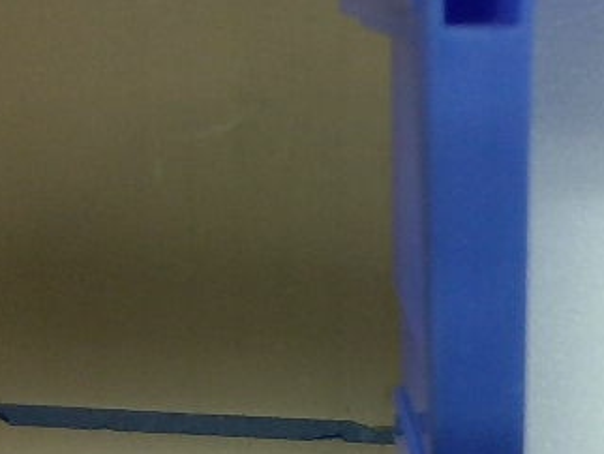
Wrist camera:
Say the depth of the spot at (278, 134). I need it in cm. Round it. 34
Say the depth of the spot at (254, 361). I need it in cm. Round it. 37
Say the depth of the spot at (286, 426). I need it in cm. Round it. 37
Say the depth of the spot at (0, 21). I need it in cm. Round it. 34
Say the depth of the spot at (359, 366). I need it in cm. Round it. 36
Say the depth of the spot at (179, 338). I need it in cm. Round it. 37
